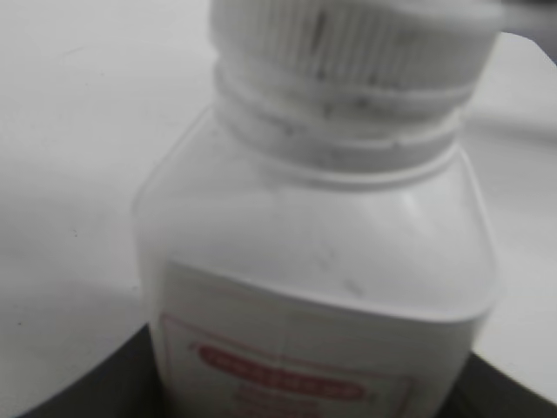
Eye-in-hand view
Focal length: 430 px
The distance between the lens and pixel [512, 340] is 162 mm.
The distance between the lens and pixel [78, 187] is 207 mm.
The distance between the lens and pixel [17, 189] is 200 mm.
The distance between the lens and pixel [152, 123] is 268 mm.
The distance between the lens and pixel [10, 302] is 150 mm.
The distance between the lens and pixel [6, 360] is 132 mm.
